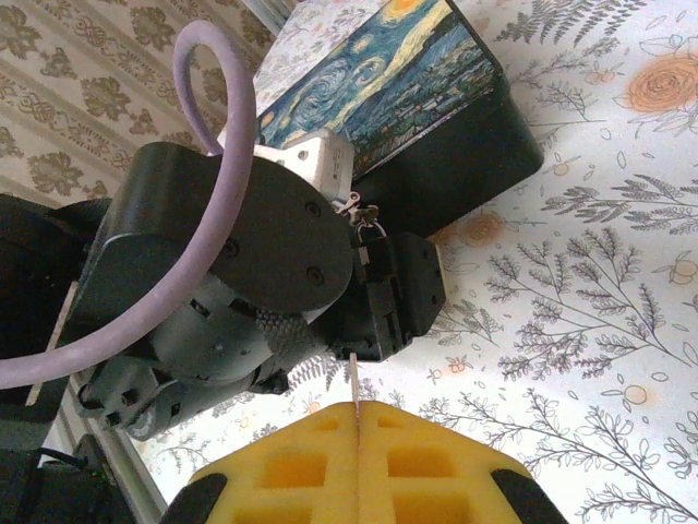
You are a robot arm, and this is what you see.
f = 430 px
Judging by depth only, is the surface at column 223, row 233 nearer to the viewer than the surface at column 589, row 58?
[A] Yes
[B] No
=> A
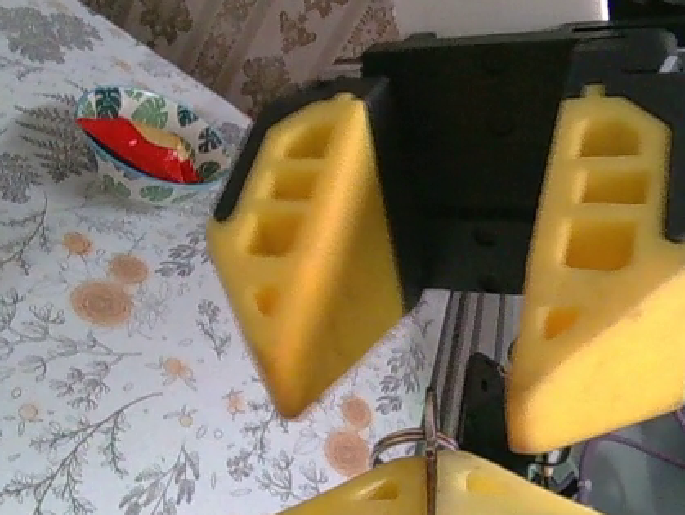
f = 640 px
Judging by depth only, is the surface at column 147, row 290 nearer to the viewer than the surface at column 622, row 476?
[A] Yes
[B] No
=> A
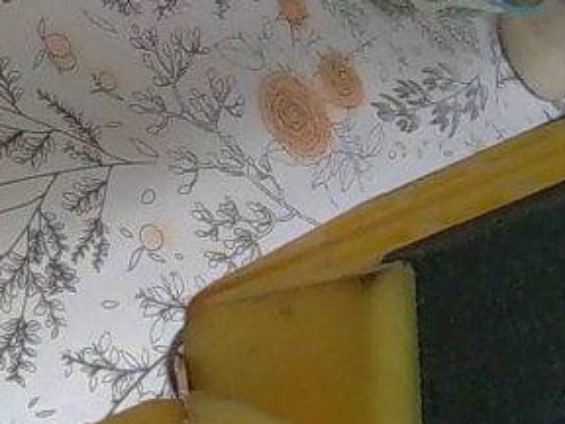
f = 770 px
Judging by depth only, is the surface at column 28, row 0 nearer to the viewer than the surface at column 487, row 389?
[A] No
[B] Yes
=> A
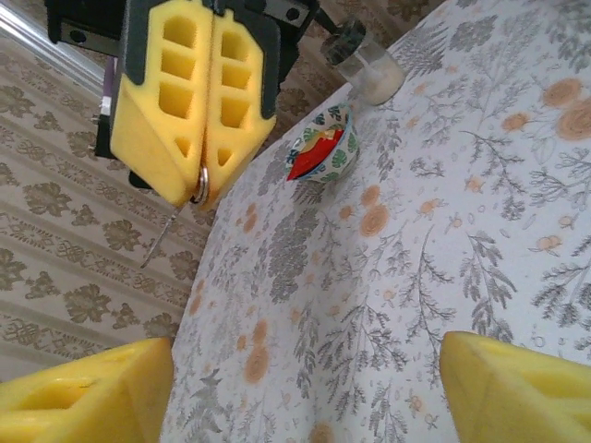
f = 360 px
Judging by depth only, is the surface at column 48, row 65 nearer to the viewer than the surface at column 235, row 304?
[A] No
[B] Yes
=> A
